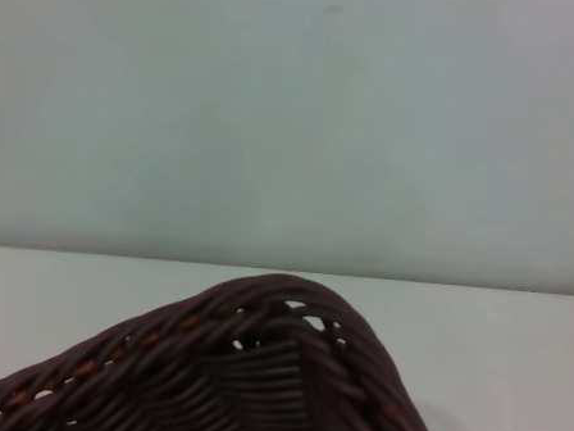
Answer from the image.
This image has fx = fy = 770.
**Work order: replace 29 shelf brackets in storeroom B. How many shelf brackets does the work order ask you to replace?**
The work order asks for 29 shelf brackets to be replaced.

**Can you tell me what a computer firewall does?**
Filters network traffic

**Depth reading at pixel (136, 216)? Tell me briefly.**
The distance from the camera to pixel (136, 216) is 492 mm.

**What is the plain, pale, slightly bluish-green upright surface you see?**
Most likely a wall

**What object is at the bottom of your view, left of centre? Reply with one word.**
Basket

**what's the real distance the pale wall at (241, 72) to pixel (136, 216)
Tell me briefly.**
The direct distance between the pale wall at (241, 72) and pixel (136, 216) works out to 143 mm.

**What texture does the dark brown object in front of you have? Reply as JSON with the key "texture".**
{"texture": "woven"}

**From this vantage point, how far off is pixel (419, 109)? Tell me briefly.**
From where the picture was taken, pixel (419, 109) is about 399 mm away.

